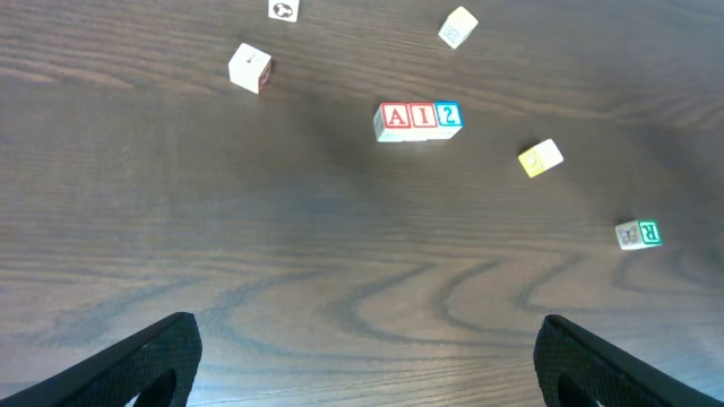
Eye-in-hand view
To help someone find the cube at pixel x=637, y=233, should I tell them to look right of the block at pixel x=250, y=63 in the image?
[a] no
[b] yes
[b]
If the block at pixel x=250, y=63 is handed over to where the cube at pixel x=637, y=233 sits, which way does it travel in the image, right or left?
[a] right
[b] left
[a]
